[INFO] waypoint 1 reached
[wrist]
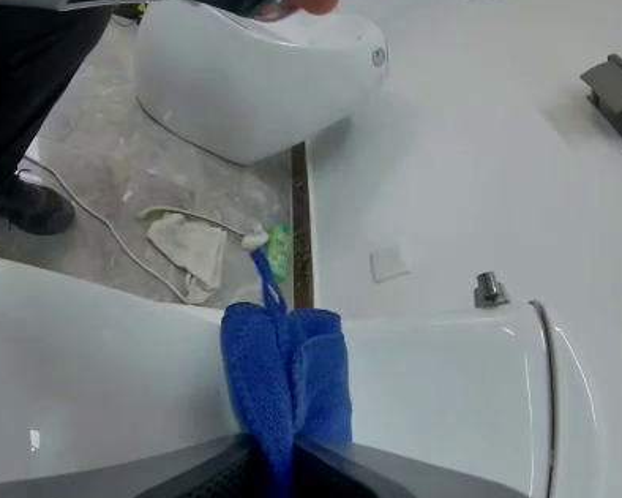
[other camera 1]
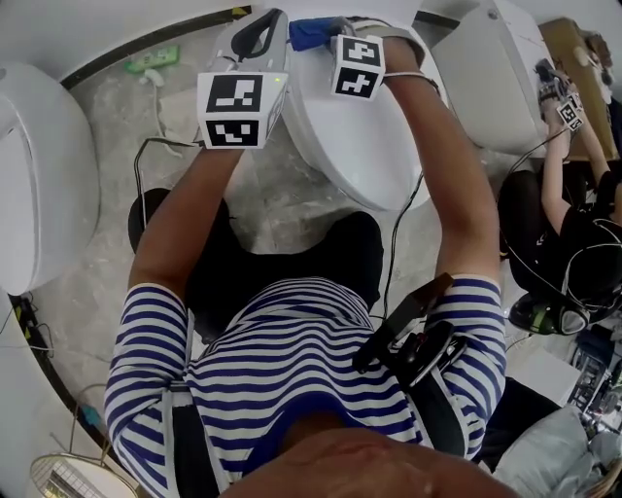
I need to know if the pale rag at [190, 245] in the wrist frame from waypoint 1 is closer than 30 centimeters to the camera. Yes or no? No
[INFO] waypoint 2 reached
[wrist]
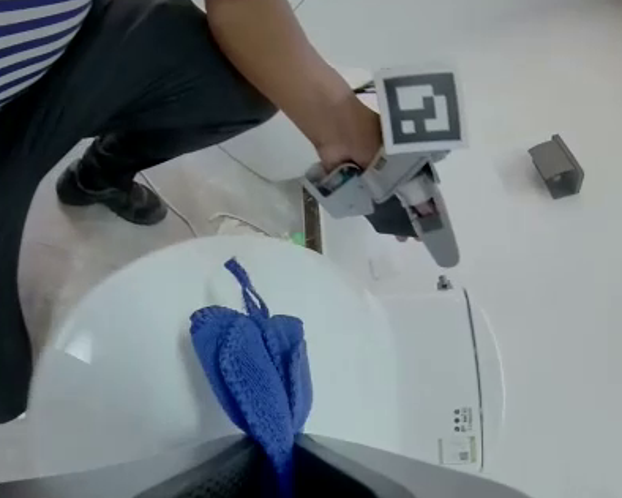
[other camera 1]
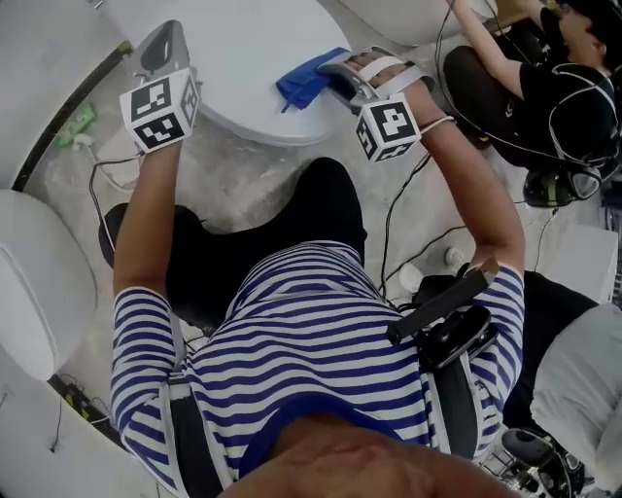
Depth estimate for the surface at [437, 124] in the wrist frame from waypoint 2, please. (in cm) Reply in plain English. That's 17.7 centimeters.
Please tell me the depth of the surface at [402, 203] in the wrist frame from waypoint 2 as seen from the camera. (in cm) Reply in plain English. Around 23.1 centimeters.
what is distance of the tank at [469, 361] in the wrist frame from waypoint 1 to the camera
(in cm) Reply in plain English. The depth is 17.3 centimeters.
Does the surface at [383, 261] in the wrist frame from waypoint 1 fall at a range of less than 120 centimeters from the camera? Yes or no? Yes
